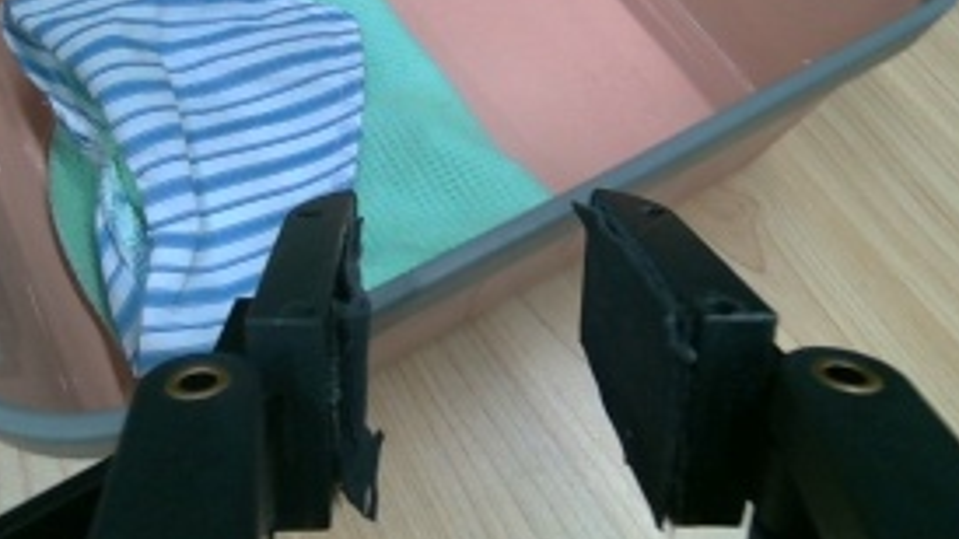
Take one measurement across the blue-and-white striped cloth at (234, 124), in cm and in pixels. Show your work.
Real span ≈ 8.0 cm
Edges: (102, 175), (361, 77)
Span in pixels = √((361 − 102)² + (175 − 77)²) = 277 px
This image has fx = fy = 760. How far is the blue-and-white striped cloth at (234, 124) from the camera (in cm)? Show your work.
Distance from the camera = focal length × real span ÷ span in pixels = 760 × 8.0 ÷ 277 = 21.9 cm
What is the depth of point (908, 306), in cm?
24.8
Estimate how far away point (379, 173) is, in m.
0.22
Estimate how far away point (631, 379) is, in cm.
8.6
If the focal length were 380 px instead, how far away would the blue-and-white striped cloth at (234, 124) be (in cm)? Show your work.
Distance from the camera = focal length × real span ÷ span in pixels = 380 × 8.0 ÷ 277 = 11.0 cm
